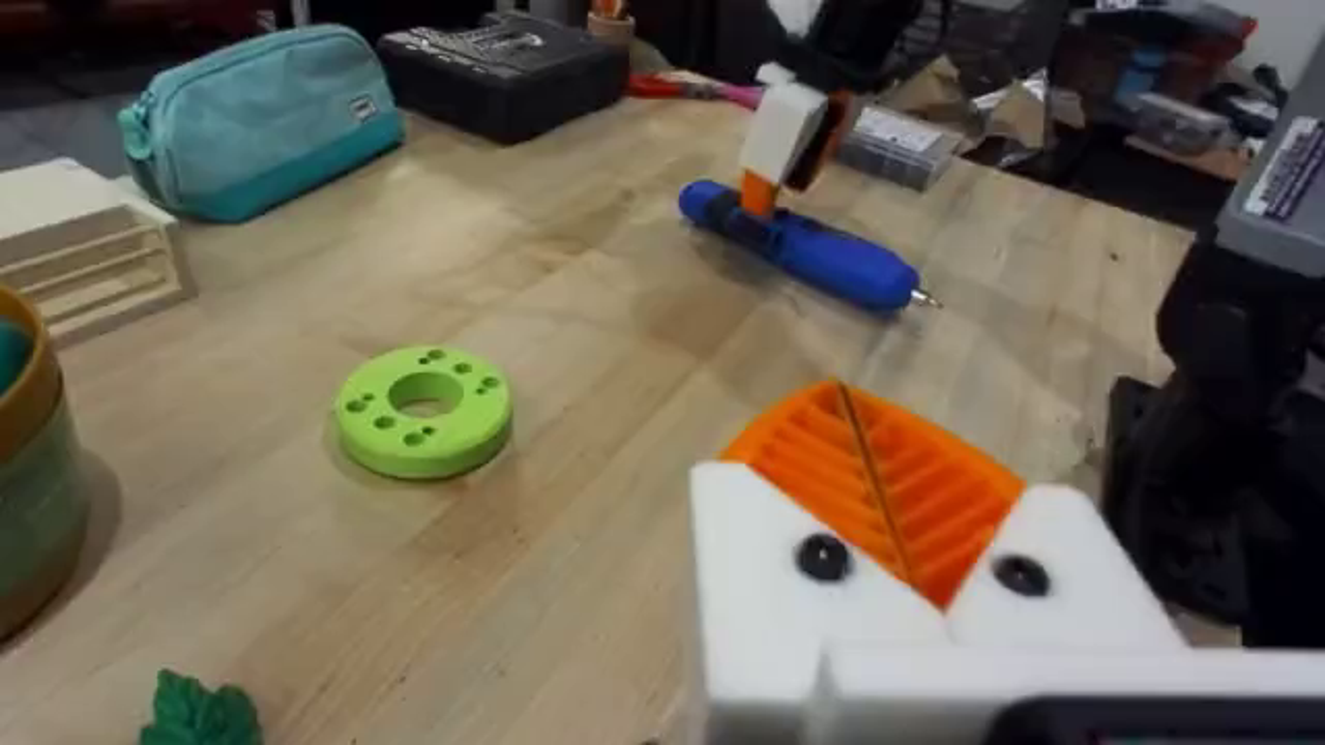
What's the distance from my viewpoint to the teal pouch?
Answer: 542mm from the camera.
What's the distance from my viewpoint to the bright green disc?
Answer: 411mm from the camera.
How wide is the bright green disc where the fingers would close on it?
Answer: Probably around 84mm.
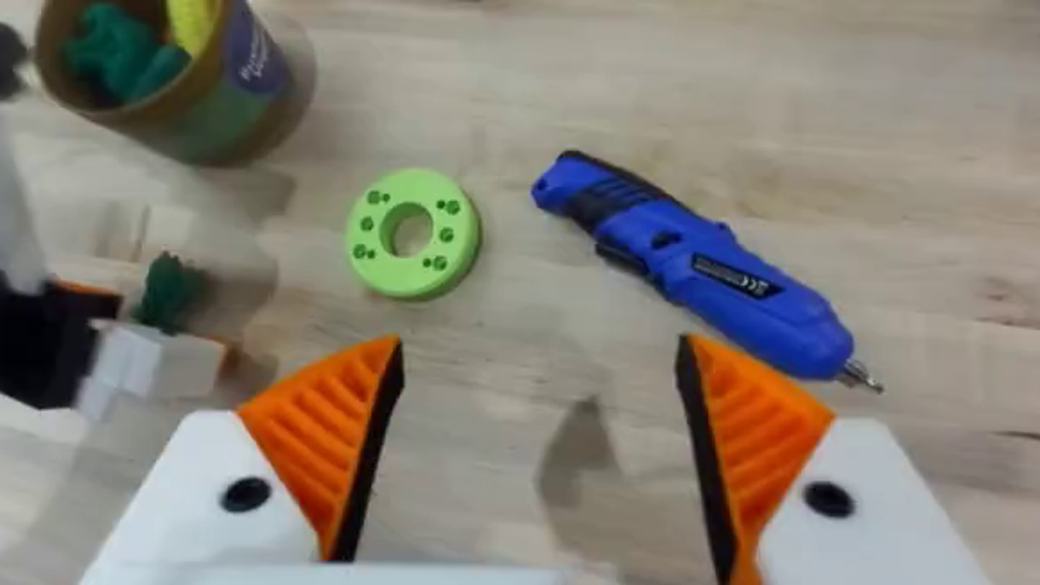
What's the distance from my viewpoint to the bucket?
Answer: 436mm from the camera.
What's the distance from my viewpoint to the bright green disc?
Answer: 422mm from the camera.
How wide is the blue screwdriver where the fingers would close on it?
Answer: Probably around 47mm.
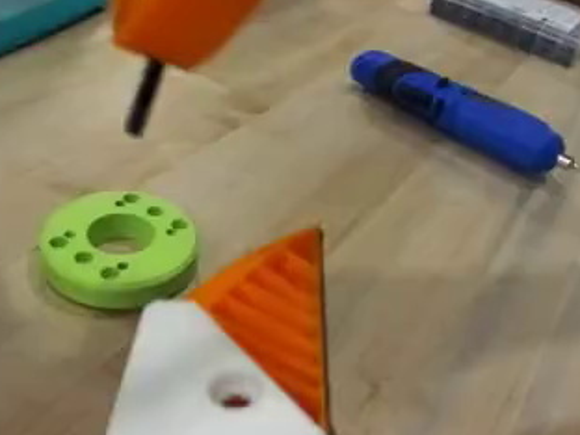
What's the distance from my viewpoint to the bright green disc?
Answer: 412mm from the camera.
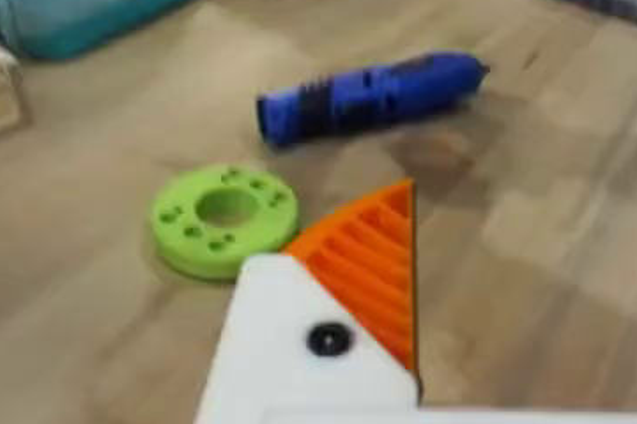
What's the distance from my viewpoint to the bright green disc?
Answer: 415mm from the camera.
